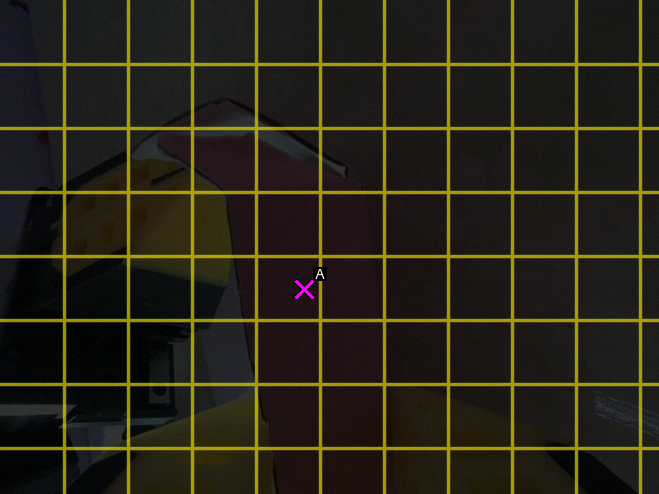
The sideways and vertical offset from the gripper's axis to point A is 6 mm left and 37 mm up.
